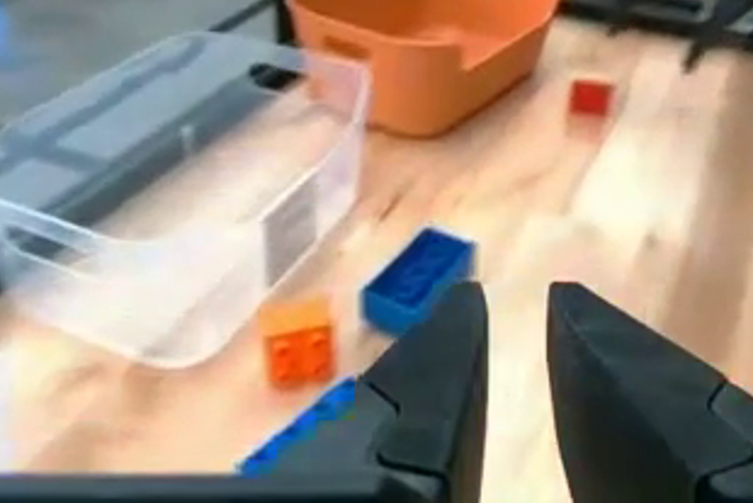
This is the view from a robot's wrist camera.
1. If the blue block at (436, 263) were exchanged with the small orange block at (295, 321), would the blue block at (436, 263) have to travel leftward in the camera's view?
yes
2. Along the image's horizontal, which way should someone push the blue block at (436, 263) to move it toward the small orange block at (295, 321), left or right?
left
